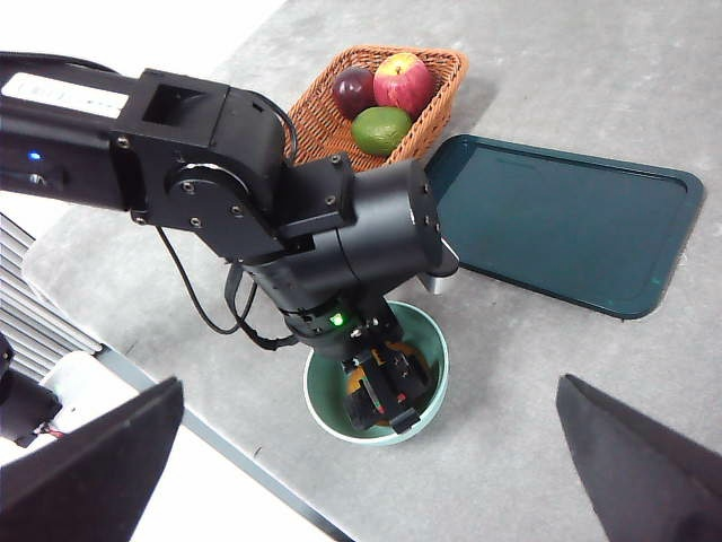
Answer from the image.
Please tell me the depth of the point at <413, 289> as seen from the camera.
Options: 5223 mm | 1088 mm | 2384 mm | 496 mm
496 mm
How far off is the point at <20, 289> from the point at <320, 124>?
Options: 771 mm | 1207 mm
1207 mm
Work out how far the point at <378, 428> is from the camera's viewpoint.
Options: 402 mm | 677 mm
402 mm
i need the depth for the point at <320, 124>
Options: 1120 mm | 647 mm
647 mm
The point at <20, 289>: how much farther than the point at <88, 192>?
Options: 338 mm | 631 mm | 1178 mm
1178 mm
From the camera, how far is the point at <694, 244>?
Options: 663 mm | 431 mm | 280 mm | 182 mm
431 mm
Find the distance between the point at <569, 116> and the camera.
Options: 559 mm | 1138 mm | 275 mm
559 mm
